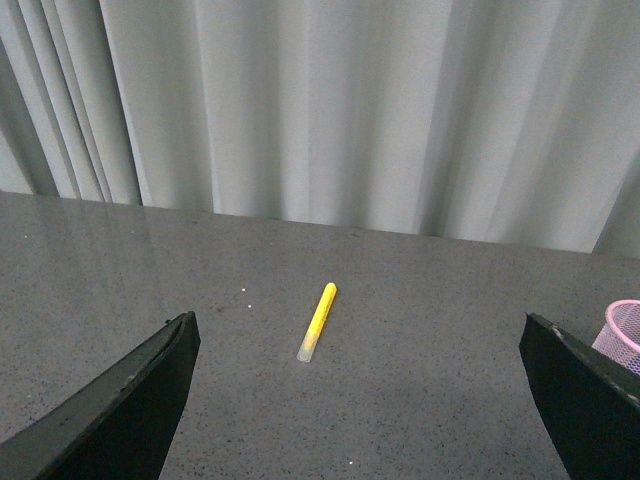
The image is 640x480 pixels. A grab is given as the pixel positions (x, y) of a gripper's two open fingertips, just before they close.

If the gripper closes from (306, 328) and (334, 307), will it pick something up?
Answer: No

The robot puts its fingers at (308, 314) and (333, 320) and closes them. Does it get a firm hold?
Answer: Yes

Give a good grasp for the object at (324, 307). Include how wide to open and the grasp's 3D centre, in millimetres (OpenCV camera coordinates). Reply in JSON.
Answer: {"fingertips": [[307, 313], [335, 319]], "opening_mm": 35, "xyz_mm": [2, 88, 499]}

